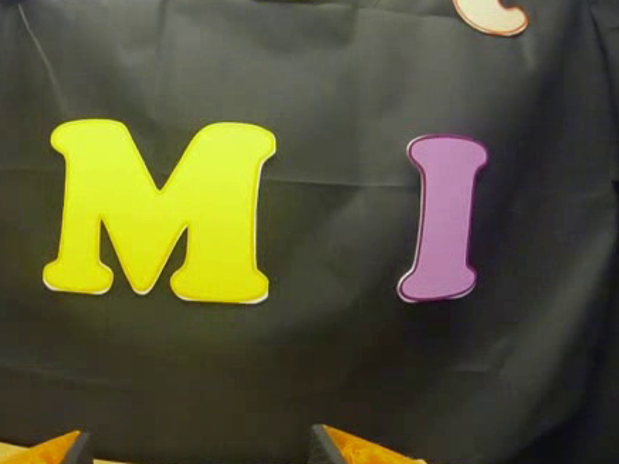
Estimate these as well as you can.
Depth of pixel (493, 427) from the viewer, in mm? 838 mm
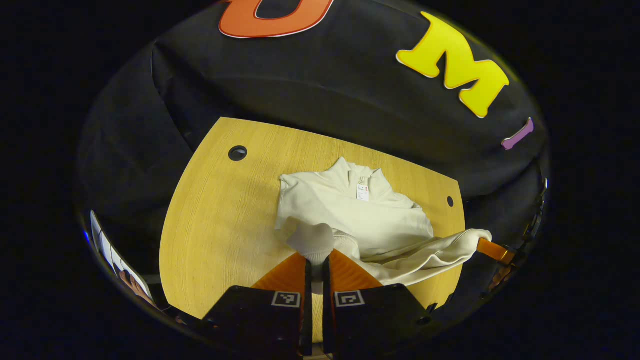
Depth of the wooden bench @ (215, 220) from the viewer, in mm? 276 mm
